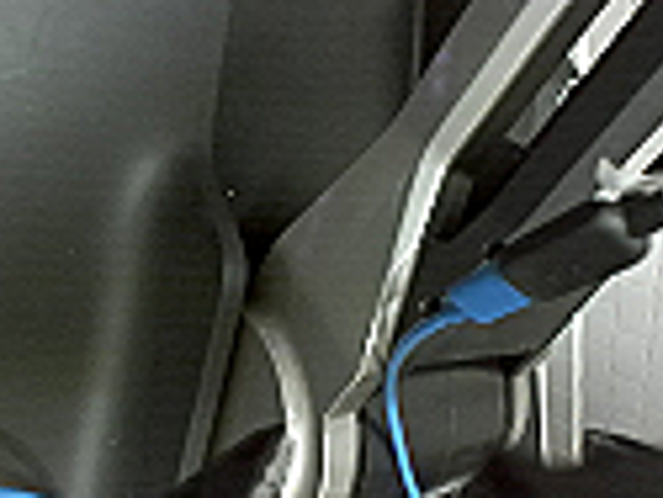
I'd like to know which is nearer the camera: point x=204, y=129 or point x=522, y=347.
Point x=204, y=129 is nearer.

Report the depth value at point x=379, y=172.
The camera is 176 mm from point x=379, y=172.

Estimate the distance between the camera and point x=453, y=437.
Depth: 248 mm.

